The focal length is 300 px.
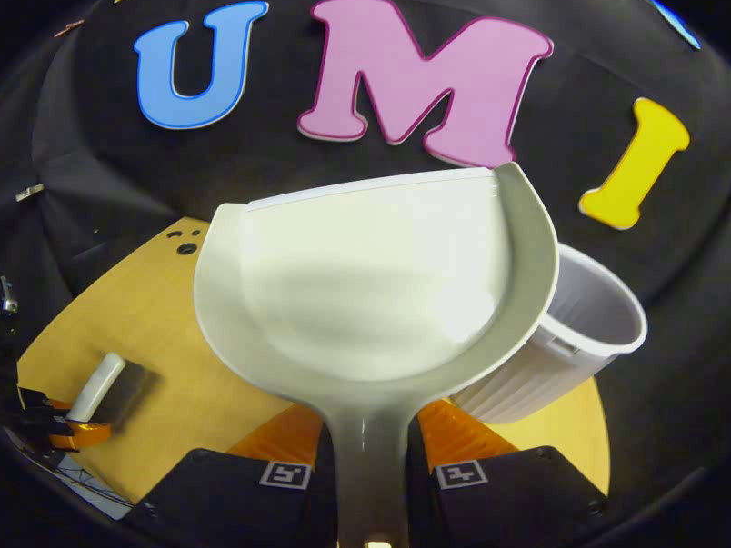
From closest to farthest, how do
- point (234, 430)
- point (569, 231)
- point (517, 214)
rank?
point (517, 214)
point (234, 430)
point (569, 231)

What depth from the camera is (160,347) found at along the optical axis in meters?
0.356

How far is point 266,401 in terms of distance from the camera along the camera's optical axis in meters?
0.333

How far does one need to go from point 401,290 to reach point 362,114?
1.112 feet

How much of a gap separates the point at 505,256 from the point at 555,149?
1.031ft

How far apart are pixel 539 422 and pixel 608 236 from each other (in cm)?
37.7

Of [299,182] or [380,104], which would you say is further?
[299,182]

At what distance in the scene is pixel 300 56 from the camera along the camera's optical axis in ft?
0.948

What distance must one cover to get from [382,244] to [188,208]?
0.659 metres

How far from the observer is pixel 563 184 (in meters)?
0.347

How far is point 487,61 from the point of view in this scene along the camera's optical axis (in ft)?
0.781

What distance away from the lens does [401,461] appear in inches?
3.17

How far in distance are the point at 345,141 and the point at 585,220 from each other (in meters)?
0.419

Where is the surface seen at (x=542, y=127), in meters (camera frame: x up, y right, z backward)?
(0.218, 0.235, -0.288)

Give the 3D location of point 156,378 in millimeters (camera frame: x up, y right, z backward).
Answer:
(-174, -299, -314)

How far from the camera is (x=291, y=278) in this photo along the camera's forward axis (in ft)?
0.512

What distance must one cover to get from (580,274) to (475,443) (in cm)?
35.5

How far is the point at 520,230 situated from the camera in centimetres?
13.4

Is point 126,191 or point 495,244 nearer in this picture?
point 495,244

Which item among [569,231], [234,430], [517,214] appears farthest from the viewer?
[569,231]

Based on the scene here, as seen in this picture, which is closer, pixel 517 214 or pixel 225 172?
pixel 517 214

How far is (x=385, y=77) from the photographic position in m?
0.297

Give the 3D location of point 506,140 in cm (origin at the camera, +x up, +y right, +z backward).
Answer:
(20.5, 19.3, -32.5)
